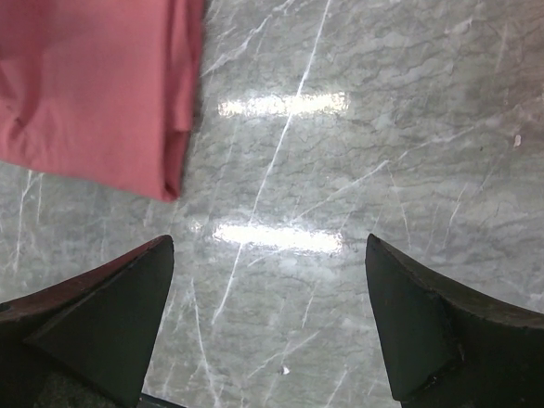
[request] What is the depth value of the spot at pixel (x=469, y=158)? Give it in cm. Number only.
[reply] 24.6
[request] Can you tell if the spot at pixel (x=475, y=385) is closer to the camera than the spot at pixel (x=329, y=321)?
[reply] Yep
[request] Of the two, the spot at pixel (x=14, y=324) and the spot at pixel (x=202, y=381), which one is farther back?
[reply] spot at pixel (x=202, y=381)
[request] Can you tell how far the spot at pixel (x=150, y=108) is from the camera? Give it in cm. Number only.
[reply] 31.7
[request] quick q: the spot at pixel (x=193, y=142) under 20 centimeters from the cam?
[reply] Nope
